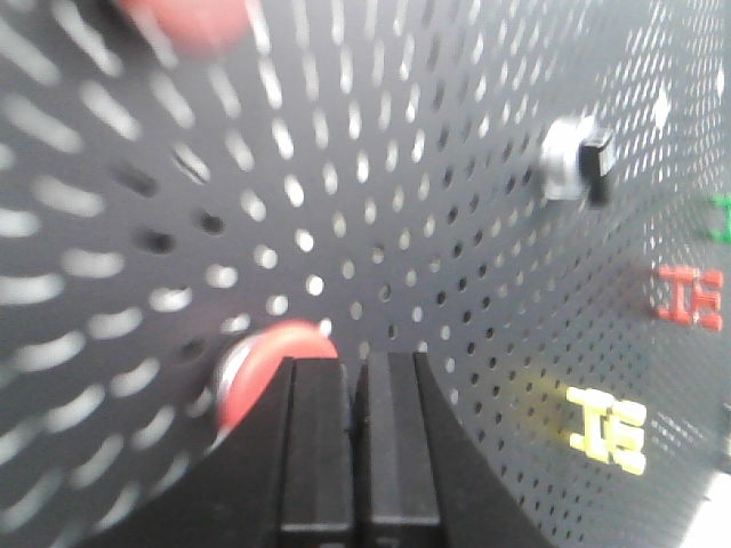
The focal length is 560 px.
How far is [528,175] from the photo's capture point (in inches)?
11.48

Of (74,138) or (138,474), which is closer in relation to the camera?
(74,138)

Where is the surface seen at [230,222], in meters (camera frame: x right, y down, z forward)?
(-0.037, -0.008, 0.174)

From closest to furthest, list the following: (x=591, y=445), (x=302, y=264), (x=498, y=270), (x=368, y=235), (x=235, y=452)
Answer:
(x=235, y=452), (x=302, y=264), (x=368, y=235), (x=498, y=270), (x=591, y=445)

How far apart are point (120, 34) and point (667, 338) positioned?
47.7 centimetres

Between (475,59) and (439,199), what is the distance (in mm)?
65

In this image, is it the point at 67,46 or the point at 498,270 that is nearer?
the point at 67,46

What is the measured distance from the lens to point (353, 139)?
0.204 m

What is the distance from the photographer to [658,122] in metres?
0.412

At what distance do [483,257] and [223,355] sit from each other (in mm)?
143

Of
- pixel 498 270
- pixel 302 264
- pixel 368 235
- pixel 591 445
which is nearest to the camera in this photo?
pixel 302 264

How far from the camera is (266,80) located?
0.582 ft

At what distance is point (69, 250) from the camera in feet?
0.473

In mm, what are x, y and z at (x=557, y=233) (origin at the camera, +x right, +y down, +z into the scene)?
(118, -9, 323)

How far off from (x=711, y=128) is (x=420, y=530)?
1.819 ft

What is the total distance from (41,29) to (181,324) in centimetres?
8.5

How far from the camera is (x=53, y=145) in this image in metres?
0.139

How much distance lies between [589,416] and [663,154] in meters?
0.223

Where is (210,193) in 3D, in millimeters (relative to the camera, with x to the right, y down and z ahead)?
(-42, -16, 168)

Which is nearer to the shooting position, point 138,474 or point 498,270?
point 138,474

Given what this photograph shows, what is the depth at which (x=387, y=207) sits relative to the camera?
0.721 ft

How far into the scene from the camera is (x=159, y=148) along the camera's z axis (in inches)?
6.15

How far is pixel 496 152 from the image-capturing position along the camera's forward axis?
0.269 meters
